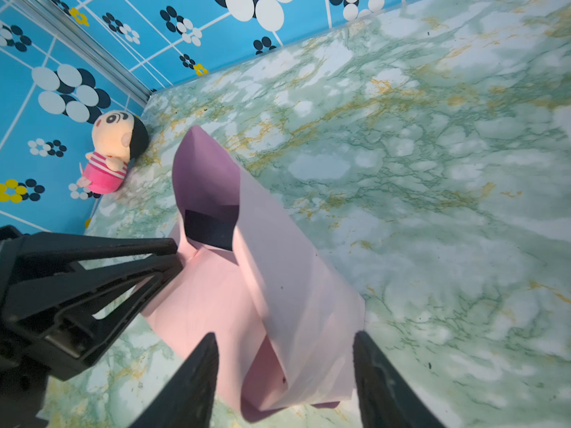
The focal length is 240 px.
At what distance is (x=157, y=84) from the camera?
656 millimetres

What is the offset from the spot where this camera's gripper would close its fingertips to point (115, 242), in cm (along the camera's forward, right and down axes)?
(6.2, -11.3, -3.1)

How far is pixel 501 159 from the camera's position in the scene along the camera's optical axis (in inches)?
8.92

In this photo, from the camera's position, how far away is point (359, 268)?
0.809ft

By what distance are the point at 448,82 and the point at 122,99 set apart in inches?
30.59

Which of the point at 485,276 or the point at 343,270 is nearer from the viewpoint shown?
the point at 485,276

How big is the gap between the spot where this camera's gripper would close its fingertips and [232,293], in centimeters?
4.9

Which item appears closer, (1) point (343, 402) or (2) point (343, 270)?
(1) point (343, 402)

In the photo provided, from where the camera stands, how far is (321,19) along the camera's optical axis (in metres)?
0.42

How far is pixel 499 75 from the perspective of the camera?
0.840ft

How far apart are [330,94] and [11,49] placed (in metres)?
0.69

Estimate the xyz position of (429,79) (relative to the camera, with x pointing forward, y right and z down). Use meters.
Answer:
(0.290, 0.173, -0.151)

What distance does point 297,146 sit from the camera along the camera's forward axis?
0.34m

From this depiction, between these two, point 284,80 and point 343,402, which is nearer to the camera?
point 343,402

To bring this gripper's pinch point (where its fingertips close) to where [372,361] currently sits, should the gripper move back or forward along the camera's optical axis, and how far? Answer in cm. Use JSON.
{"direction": "back", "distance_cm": 1.9}

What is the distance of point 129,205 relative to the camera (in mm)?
494

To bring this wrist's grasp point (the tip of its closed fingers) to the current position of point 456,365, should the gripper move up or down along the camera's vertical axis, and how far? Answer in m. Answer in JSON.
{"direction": "down", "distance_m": 0.060}

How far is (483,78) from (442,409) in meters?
0.30

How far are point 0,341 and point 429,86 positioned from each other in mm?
403

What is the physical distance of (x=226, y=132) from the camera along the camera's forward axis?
0.43 meters

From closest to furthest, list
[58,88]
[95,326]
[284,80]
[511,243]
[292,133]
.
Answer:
[95,326], [511,243], [292,133], [284,80], [58,88]

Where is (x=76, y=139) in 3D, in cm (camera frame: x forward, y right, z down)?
(58.7, -53.0, -17.7)

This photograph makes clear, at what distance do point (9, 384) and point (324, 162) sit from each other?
0.31m

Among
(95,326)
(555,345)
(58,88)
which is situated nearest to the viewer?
(95,326)

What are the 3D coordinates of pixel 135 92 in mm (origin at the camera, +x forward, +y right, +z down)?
(666, -430, -327)

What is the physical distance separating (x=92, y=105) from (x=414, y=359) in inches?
32.72

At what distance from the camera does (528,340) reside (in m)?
0.18
